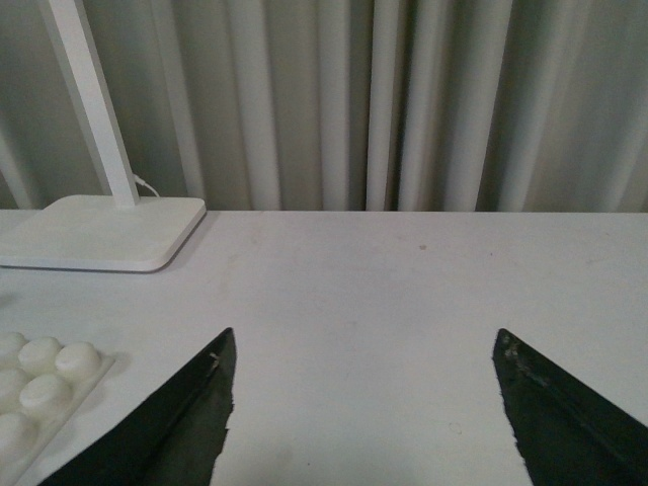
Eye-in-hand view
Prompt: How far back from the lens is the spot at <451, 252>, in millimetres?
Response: 466mm.

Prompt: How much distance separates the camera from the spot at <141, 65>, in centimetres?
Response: 53.8cm.

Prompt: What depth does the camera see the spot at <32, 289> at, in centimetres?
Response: 43.1cm.

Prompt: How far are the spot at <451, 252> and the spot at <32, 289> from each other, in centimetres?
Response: 46.4cm.

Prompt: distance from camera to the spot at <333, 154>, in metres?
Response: 0.570m.

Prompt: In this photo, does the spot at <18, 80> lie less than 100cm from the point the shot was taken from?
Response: Yep.

